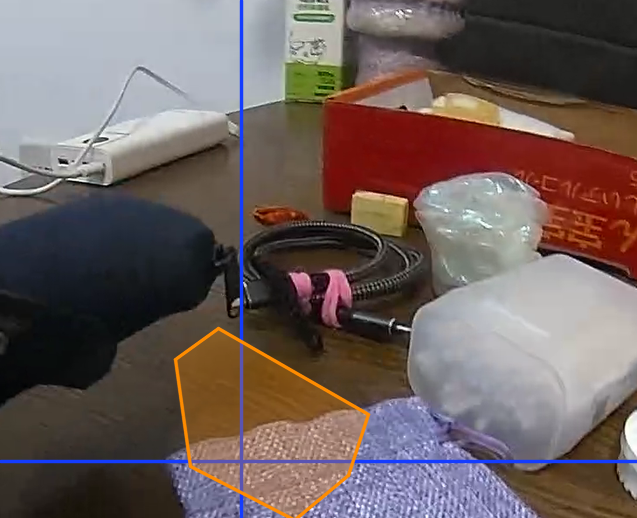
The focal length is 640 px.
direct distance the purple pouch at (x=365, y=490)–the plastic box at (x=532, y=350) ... 7 centimetres.
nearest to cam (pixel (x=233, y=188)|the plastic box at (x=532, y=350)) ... The plastic box at (x=532, y=350).
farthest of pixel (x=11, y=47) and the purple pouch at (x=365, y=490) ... Pixel (x=11, y=47).
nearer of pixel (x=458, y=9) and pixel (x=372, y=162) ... Pixel (x=372, y=162).
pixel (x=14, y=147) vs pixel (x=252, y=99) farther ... Pixel (x=14, y=147).
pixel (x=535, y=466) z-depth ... 19 centimetres.
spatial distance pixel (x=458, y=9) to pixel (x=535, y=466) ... 59 centimetres.
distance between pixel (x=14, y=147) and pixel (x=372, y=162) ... 119 centimetres.
